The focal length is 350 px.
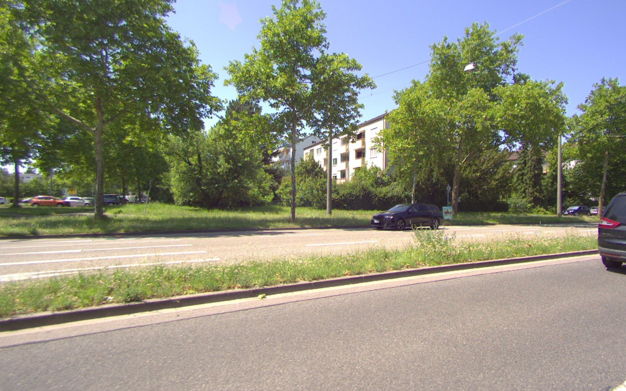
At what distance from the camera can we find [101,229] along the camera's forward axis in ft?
46.4

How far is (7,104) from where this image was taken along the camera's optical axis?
1720 cm

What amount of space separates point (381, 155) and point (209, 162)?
23.3 metres

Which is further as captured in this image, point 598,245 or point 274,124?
point 274,124

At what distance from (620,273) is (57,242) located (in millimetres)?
13911

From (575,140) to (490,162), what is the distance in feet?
29.5

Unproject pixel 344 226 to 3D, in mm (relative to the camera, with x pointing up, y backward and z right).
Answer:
(-1619, -19058, 1719)

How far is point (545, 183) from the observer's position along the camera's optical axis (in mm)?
55836

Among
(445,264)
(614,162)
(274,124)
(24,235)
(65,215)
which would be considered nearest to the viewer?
(445,264)

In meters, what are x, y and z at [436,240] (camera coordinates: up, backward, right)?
(-0.96, -7.74, 2.74)

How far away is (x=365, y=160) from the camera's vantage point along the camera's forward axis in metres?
44.8

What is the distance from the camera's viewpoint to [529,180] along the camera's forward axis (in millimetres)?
53943

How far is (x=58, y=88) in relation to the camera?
19466 millimetres

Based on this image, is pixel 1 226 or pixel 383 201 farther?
pixel 383 201

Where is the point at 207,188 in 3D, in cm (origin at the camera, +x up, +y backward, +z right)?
(69, -3609, -1106)

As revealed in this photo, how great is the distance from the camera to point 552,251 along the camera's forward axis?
921 cm

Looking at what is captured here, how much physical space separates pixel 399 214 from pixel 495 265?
447 inches

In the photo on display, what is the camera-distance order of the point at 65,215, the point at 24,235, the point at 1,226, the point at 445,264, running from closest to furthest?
the point at 445,264, the point at 24,235, the point at 1,226, the point at 65,215

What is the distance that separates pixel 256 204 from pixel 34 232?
2435cm

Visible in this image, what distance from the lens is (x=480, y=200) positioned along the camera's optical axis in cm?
4721

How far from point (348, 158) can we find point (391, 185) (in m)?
12.7

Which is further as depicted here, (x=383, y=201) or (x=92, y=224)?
(x=383, y=201)

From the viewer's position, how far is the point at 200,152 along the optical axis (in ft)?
114
